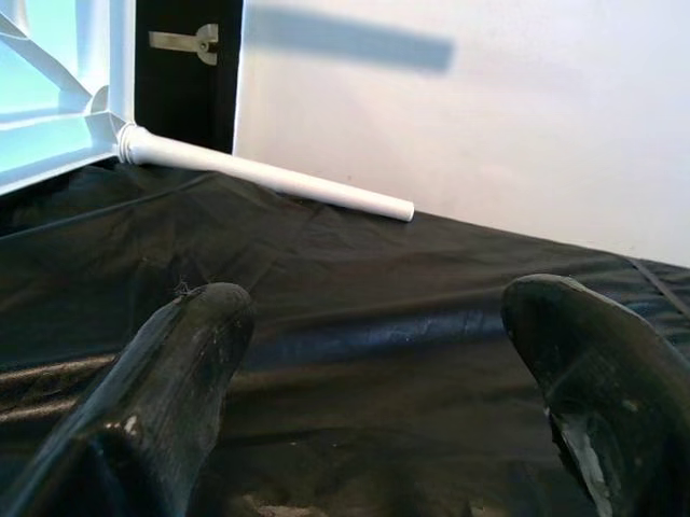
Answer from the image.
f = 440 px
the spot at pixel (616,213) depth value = 64.5 cm
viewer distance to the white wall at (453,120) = 63.3 cm
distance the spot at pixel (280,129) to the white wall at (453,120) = 25.8 cm
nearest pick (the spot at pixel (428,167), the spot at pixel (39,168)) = the spot at pixel (39,168)
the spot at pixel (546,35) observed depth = 58.7 cm
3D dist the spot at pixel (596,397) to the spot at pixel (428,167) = 61.4 cm
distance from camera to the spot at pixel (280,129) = 66.8 cm
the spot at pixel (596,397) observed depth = 6.9 cm
